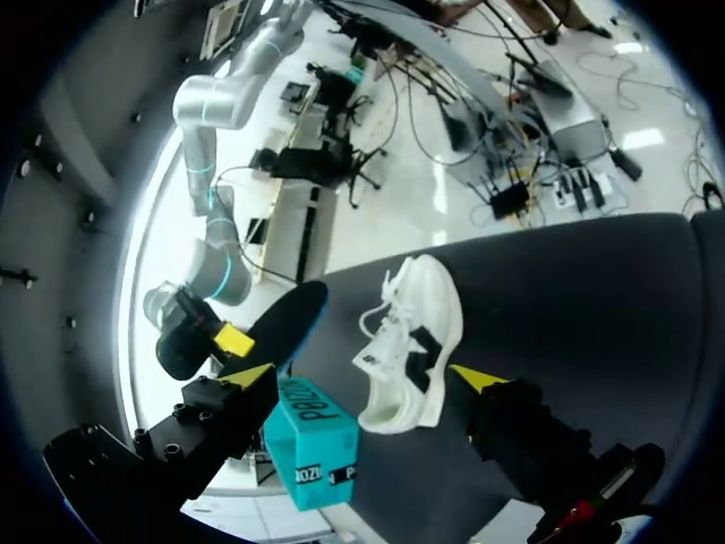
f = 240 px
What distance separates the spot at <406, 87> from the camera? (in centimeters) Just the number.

198.5

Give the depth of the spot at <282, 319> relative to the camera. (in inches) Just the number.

9.4

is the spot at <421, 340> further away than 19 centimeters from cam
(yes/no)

Yes.

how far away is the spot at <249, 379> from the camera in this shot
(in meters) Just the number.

0.082

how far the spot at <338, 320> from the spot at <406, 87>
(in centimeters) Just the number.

262.2

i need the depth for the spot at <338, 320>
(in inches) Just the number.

26.7

